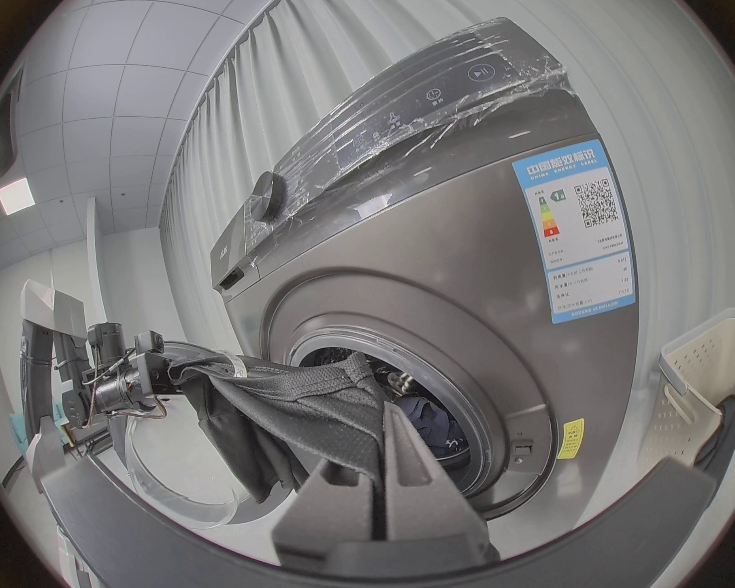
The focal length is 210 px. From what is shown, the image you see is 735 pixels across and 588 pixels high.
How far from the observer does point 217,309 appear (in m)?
1.680

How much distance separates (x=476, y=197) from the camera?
0.400 ft

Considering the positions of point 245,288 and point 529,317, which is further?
point 245,288

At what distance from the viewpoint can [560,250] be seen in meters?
0.102

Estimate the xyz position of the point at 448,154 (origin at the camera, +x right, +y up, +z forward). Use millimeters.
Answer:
(55, 96, 122)

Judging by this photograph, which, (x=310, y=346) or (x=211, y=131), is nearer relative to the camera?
(x=310, y=346)

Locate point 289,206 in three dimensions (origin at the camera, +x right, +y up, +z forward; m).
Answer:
(-0.081, 0.091, 0.203)

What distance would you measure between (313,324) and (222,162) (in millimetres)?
1618

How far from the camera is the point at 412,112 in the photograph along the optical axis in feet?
0.390

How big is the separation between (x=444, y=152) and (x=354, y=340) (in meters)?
0.186

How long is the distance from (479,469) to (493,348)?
162 millimetres

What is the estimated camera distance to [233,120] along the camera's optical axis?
1007mm

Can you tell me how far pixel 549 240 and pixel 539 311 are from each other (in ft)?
0.158

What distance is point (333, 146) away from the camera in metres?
0.165

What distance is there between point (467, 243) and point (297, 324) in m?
0.236

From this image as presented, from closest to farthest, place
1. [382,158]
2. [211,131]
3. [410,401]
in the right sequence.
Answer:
[382,158] < [410,401] < [211,131]

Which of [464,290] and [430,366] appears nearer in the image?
[464,290]

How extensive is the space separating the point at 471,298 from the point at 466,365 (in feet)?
0.207

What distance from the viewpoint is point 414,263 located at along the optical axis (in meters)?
0.159

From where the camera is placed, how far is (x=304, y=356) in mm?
281

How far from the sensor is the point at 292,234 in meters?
0.218

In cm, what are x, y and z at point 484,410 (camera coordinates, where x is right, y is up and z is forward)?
(10.9, -10.9, 16.4)

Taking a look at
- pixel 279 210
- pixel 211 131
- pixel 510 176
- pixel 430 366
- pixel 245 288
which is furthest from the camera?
pixel 211 131
